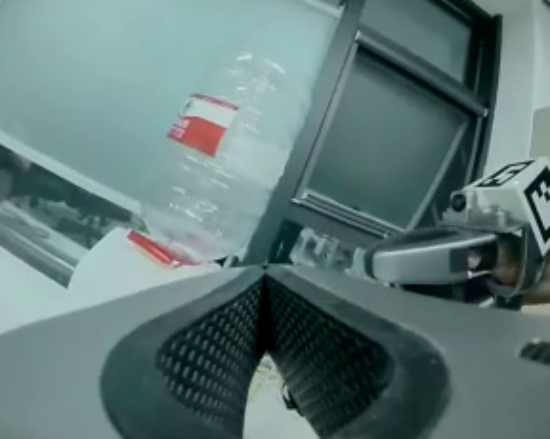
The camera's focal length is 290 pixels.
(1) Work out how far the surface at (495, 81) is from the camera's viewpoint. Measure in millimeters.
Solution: 1268 millimeters
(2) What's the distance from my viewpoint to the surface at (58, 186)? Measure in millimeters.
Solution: 1088 millimeters
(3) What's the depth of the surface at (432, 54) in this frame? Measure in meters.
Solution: 1.343 meters
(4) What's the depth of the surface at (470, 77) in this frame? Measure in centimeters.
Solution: 140.4 centimeters
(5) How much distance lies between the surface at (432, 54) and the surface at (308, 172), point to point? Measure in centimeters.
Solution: 107.1 centimeters
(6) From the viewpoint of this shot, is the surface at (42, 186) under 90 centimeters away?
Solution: nope
